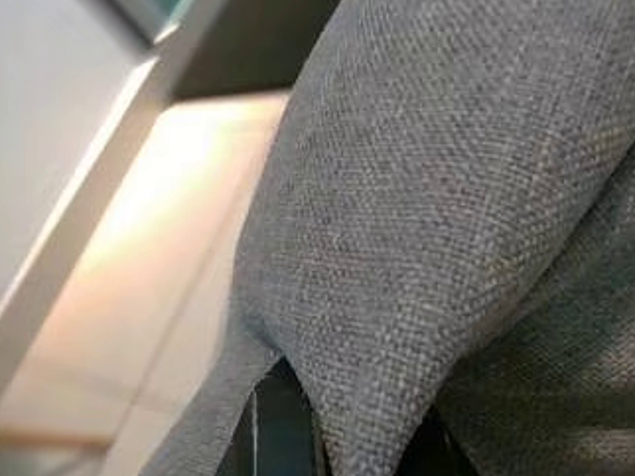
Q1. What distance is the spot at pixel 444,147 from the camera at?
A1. 8.5 cm.

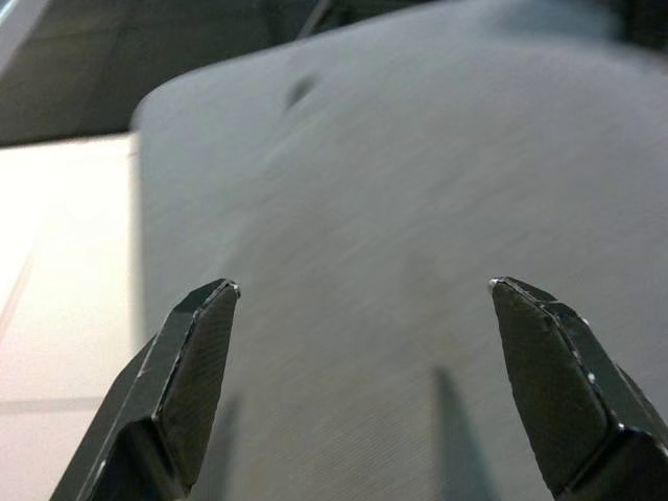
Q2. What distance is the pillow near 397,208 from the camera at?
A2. 20.4 cm.

